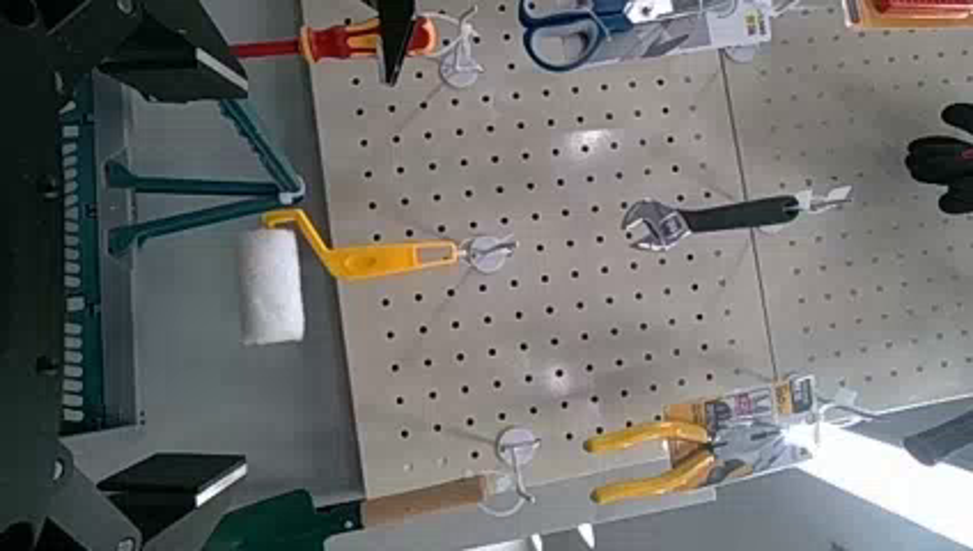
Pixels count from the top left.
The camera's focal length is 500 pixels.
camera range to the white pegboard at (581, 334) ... 45.7 cm
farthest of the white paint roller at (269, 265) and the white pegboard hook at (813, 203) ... The white pegboard hook
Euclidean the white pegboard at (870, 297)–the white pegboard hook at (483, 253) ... 39.6 cm
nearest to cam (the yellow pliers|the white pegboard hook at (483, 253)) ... The yellow pliers
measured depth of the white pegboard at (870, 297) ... 49.7 cm
